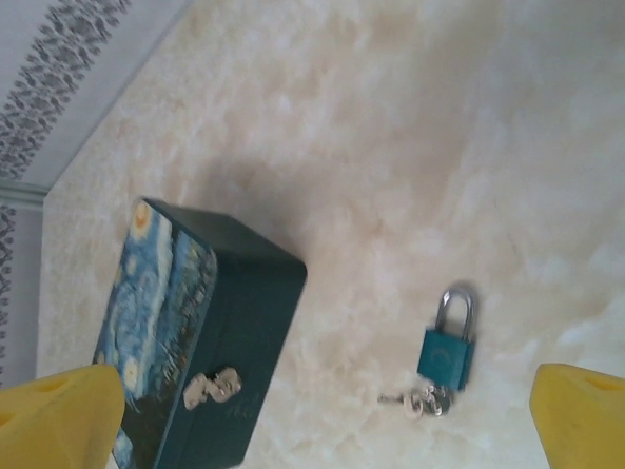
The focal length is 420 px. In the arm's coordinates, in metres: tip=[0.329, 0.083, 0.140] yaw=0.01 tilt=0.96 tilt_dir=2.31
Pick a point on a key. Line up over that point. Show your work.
Key: pixel (414, 402)
Spot straight below the gripper: (527, 348)
Gap right in the image ≈ -0.060 m
Gap up in the image ≈ -0.030 m
Image right, in the arm's axes = (cos(yaw), sin(yaw)) = (cos(0.01), sin(0.01)) = (1.000, 0.010)
Image up, in the arm's axes = (-sin(yaw), cos(yaw)) = (-0.010, 1.000)
Move = gap right × image right + gap up × image up = -0.060 × (1.000, 0.010) + (-0.030) × (-0.010, 1.000) = (-0.060, -0.031) m
New position = tip + move = (0.329, 0.083) + (-0.060, -0.031) = (0.269, 0.052) m
Length of the move = √((-0.060)² + (-0.031)²) = 0.068 m
Lined up before the move (within 0.02 m)? 0.068 ≥ 0.02, so no
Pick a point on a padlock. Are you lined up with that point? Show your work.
Padlock: pixel (447, 353)
Spot straight below the gripper: (527, 348)
Gap right in the image ≈ -0.034 m
Gap up in the image ≈ -0.003 m
Image right, in the arm's axes = (cos(yaw), sin(yaw)) = (cos(0.01), sin(0.01)) = (1.000, 0.010)
Image up, in the arm's axes = (-sin(yaw), cos(yaw)) = (-0.010, 1.000)
Move = gap right × image right + gap up × image up = -0.034 × (1.000, 0.010) + (-0.003) × (-0.010, 1.000) = (-0.034, -0.003) m
New position = tip + move = (0.329, 0.083) + (-0.034, -0.003) = (0.295, 0.080) m
Length of the move = √((-0.034)² + (-0.003)²) = 0.034 m
Lined up (within 0.02 m)? 0.034 ≥ 0.02, so no
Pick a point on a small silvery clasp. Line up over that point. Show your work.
Small silvery clasp: pixel (212, 386)
Spot straight below the gripper: (527, 348)
Gap right in the image ≈ -0.169 m
Gap up in the image ≈ -0.026 m
Image right, in the arm's axes = (cos(yaw), sin(yaw)) = (cos(0.01), sin(0.01)) = (1.000, 0.010)
Image up, in the arm's axes = (-sin(yaw), cos(yaw)) = (-0.010, 1.000)
Move = gap right × image right + gap up × image up = -0.169 × (1.000, 0.010) + (-0.026) × (-0.010, 1.000) = (-0.169, -0.028) m
New position = tip + move = (0.329, 0.083) + (-0.169, -0.028) = (0.160, 0.055) m
Length of the move = √((-0.169)² + (-0.028)²) = 0.171 m
Lined up before the move (within 0.02 m)? 0.171 ≥ 0.02, so no
